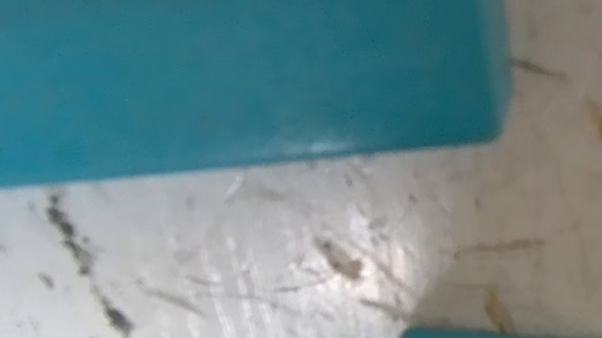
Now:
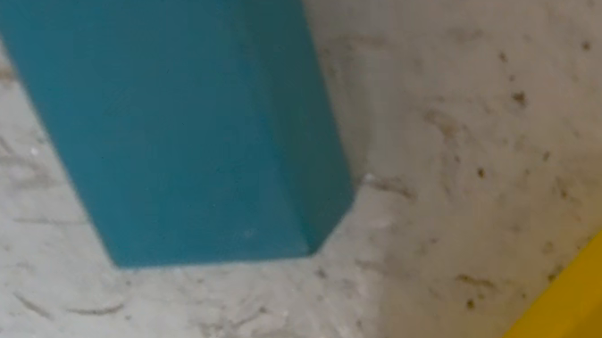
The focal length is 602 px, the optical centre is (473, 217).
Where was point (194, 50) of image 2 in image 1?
out of view
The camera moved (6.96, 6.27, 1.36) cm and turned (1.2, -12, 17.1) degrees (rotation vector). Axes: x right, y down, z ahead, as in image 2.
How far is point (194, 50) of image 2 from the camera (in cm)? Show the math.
Match in image 1: out of view, so can't triangulate
Depth by eye ~ 6.3 cm
